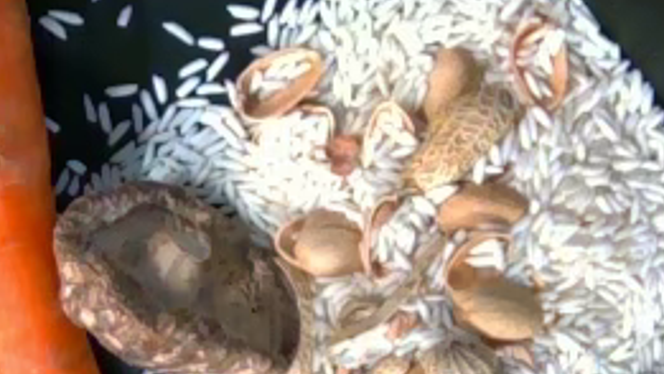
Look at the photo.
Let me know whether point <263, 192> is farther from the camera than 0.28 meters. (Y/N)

N.

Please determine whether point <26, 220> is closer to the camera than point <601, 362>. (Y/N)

Y.

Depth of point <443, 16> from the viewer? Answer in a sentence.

Its depth is about 0.177 meters.

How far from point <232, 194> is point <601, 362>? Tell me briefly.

Around 0.093 meters, point to point.

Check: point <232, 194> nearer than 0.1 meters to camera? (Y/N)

N.

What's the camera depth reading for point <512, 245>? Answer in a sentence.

Its depth is about 0.174 meters.

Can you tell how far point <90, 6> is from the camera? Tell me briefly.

Approximately 0.170 meters.

